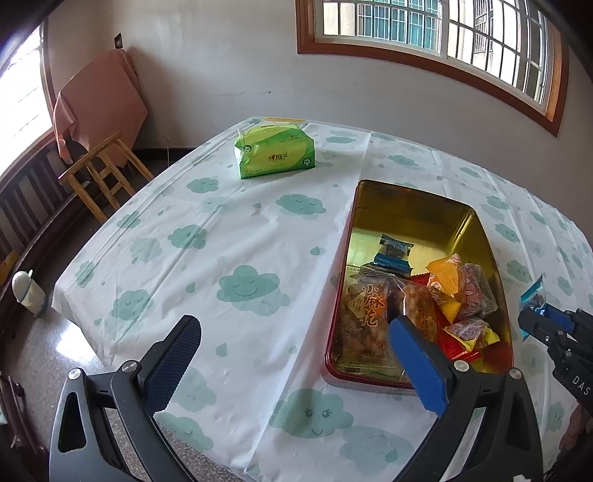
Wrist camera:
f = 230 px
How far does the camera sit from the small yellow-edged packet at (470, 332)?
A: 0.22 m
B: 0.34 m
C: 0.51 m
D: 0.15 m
D
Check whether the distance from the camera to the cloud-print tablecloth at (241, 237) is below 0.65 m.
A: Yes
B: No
A
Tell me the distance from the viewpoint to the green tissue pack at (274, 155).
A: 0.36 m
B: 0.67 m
A
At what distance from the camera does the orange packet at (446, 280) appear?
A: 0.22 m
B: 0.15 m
B
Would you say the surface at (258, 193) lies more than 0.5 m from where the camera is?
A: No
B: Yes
A
